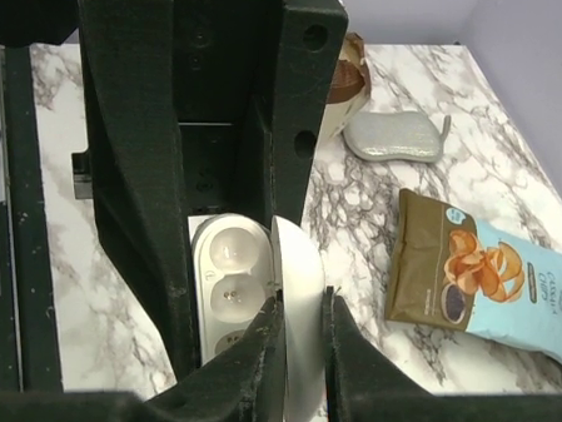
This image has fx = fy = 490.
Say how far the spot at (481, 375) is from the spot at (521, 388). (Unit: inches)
2.1 inches
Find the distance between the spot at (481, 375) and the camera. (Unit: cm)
54.5 centimetres
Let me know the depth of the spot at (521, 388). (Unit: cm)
54.5 centimetres
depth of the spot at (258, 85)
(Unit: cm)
16.4 centimetres
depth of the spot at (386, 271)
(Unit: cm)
59.7 centimetres
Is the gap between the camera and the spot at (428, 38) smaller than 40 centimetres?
No
